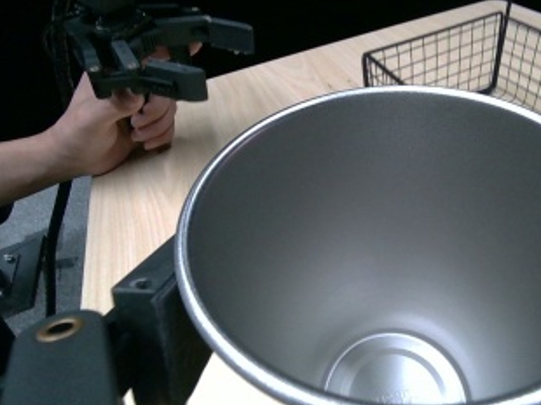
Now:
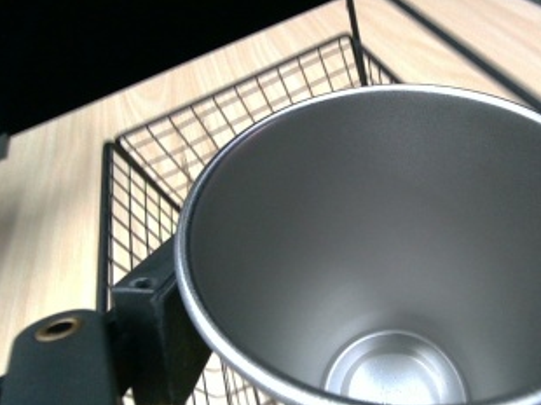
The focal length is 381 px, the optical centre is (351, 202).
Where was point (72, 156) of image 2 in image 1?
[242, 99]
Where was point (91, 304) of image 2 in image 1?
hidden
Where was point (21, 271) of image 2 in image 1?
hidden
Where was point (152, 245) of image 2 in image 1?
hidden
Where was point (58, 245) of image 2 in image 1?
hidden
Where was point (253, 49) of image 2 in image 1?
[369, 43]
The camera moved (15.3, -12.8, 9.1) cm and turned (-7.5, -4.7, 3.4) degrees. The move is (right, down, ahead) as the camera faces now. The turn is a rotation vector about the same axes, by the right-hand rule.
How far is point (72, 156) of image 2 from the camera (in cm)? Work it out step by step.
Same point in image 1: (242, 99)
Lens distortion: small
Without the rotation = (242, 99) rotated by (7.5, 4.7, -3.4) degrees = (264, 52)
Disparity in x = 264 − 72 = 192 px
Pixels from centre = 264 − 351 = -87 px
Depth = (focal length × move right − pixels from centre × move ahead) ÷ disparity = (381 × 15.3 − (-87) × 9.1) ÷ 192 = (5829.3 − (-791.7)) ÷ 192 = 6621 ÷ 192 = 34.5 cm
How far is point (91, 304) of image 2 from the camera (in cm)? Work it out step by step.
Same point in image 1: hidden, so can't triangulate
Estimated depth ≈ 23.5 cm
